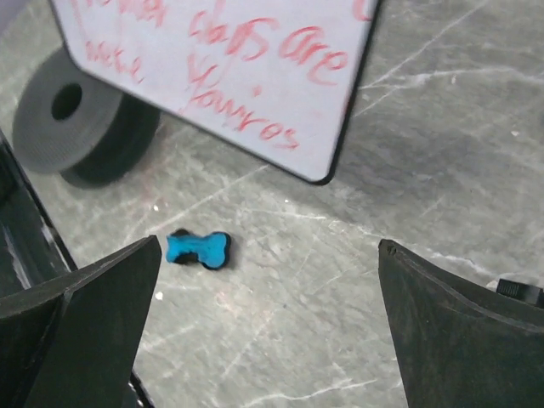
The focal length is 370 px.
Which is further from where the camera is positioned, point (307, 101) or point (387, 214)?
point (387, 214)

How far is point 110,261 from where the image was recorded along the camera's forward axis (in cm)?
11.7

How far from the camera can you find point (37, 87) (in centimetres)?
51.3

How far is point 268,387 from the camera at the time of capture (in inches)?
13.62

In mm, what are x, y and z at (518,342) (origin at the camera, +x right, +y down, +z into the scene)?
(40, 23, 59)

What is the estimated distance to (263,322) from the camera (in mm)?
365

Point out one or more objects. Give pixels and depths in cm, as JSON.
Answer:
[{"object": "whiteboard", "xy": [235, 60], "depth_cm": 26.4}, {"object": "eraser", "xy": [200, 250], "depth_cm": 38.8}]

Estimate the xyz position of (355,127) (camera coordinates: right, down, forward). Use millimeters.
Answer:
(87, -79, 380)

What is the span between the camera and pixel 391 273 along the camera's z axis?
126 mm

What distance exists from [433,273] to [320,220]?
26.3 centimetres

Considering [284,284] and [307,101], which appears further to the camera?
[284,284]

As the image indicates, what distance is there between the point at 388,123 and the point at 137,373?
377 mm

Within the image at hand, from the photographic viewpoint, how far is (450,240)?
317mm

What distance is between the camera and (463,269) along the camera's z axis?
1.006ft

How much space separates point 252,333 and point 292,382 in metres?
0.059

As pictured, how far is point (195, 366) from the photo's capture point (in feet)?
1.249

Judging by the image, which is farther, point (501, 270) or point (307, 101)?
point (501, 270)

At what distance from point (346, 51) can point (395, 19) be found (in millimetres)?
232
